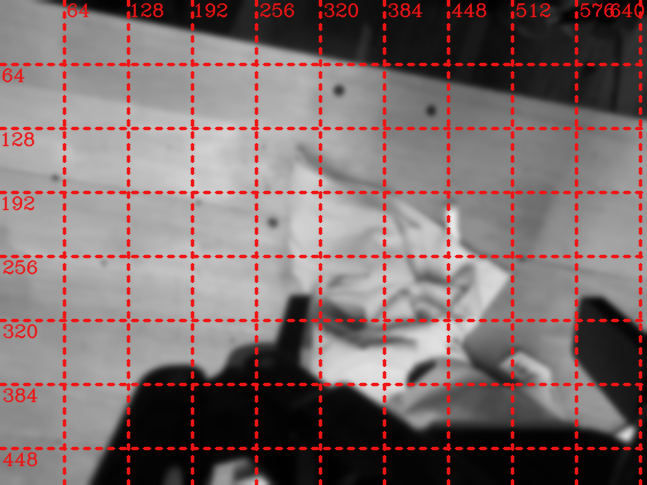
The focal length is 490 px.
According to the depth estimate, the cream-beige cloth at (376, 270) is 41.3 cm from the camera.
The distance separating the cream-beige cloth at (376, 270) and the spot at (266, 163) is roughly 13.6 cm.
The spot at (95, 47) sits 41.8 cm from the camera.
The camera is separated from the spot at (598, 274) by 45.9 cm.
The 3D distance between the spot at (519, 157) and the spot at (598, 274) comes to 14.2 cm.
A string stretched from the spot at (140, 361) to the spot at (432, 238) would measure 32.4 cm.
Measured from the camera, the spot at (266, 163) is 44.3 cm away.
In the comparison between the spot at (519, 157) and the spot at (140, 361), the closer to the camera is the spot at (519, 157).
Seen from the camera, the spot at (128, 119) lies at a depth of 43.7 cm.
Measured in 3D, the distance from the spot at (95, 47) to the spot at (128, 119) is 6.2 cm.
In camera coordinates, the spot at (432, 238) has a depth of 45.0 cm.
